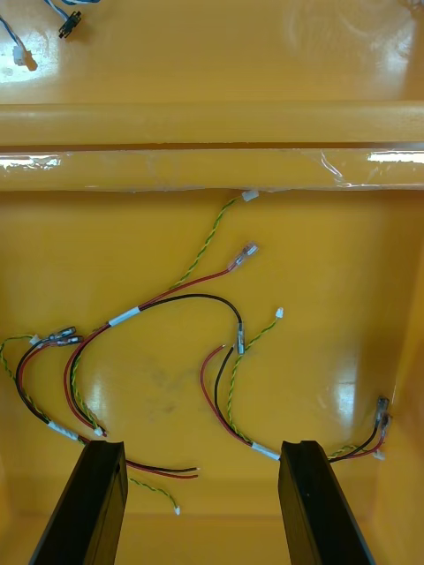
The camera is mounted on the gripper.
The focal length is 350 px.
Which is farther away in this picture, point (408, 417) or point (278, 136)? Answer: point (408, 417)
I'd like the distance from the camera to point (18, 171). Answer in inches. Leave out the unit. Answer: 5.6
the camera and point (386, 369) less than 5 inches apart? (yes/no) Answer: No
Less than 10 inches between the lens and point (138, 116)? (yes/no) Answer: Yes
